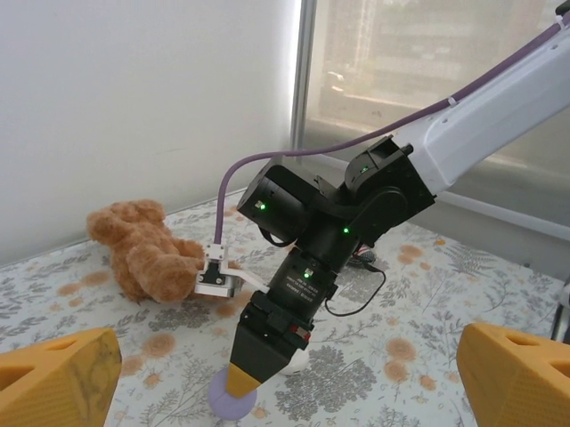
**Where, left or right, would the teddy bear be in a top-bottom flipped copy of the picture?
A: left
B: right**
A

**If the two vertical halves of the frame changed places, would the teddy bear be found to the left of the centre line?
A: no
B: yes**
A

